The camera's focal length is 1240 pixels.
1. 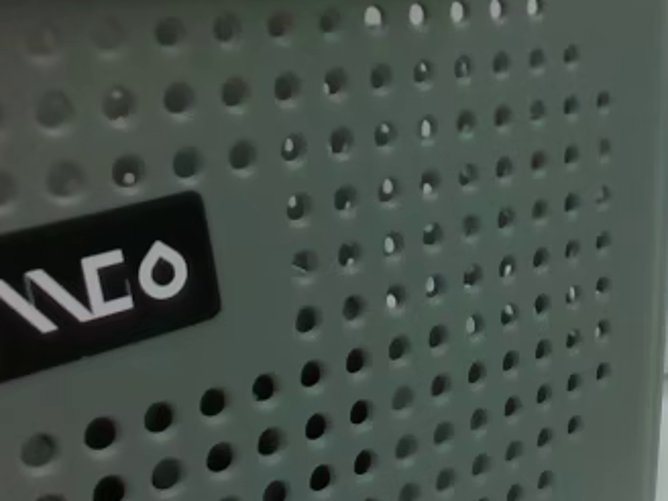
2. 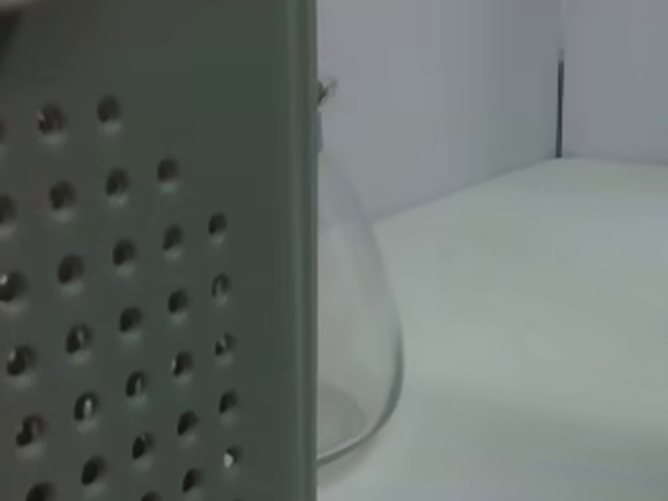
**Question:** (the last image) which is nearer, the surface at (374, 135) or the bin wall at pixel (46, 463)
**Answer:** the bin wall at pixel (46, 463)

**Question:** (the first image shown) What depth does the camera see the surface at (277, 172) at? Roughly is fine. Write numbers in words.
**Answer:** two hundred fifteen millimetres

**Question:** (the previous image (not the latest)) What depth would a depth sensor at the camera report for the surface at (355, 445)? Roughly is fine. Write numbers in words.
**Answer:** two hundred thirty-three millimetres

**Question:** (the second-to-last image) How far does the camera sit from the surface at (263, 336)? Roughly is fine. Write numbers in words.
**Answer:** two hundred eighteen millimetres

